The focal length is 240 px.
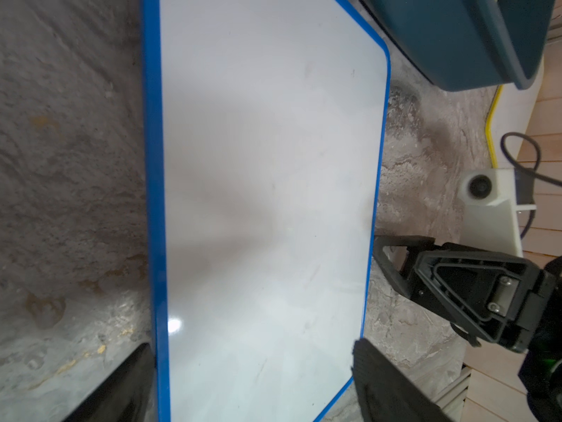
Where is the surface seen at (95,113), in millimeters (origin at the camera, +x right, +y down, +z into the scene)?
(-80, -39, 94)

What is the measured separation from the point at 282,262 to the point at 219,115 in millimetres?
94

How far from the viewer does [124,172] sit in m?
0.103

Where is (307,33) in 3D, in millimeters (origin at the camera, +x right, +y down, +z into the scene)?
(15, -101, 149)

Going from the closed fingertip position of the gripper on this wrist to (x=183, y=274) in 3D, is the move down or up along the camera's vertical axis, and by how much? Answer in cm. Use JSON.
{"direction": "up", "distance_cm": 2.1}

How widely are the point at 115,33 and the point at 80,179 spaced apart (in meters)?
0.060

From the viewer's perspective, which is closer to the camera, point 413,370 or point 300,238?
point 300,238

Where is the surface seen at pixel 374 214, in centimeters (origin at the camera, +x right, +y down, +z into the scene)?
(8.8, 0.3, 23.8)

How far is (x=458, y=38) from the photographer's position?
192 millimetres

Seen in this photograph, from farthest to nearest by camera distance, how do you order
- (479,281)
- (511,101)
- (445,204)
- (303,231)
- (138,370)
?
1. (511,101)
2. (445,204)
3. (479,281)
4. (303,231)
5. (138,370)

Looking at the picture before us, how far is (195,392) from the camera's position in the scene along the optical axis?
0.419 feet

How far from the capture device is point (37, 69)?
0.081 metres

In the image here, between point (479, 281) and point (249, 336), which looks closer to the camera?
point (249, 336)

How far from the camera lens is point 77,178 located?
9.3cm

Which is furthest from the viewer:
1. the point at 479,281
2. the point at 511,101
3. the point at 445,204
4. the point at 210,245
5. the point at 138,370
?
the point at 511,101

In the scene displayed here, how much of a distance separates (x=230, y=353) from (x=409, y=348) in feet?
1.026

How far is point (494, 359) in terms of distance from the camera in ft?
1.928

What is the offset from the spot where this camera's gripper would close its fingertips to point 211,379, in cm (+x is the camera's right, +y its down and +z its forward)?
(-3.0, 4.1, 4.0)

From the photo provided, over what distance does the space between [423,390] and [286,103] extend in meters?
0.483

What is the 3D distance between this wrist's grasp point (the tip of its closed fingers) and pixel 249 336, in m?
0.059

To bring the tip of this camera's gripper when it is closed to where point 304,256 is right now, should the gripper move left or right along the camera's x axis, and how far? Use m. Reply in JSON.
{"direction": "right", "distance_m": 0.027}

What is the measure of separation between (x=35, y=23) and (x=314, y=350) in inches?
9.60

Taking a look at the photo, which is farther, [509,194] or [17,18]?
[509,194]

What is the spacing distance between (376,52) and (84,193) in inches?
9.08

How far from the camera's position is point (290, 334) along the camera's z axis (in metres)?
0.175

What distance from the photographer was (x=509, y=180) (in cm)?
23.0

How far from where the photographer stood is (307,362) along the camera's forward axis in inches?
7.74
